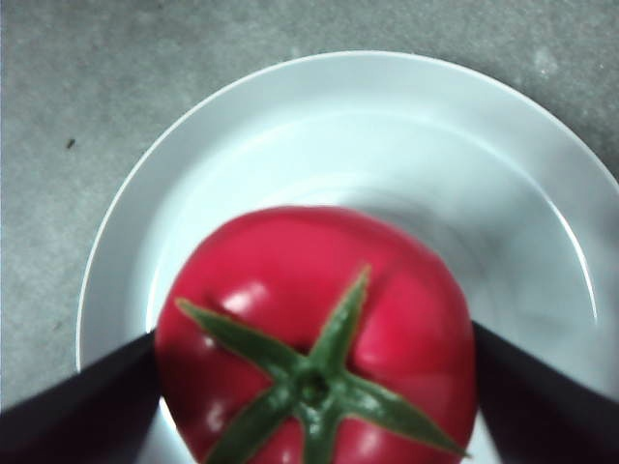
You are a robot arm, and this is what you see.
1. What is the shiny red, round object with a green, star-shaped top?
A tomato.
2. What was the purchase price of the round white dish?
The price of the dish cannot be determined from the photo.
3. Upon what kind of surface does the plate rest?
The plate rests on a grey, speckled surface.
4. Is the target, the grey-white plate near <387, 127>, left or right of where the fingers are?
Right.
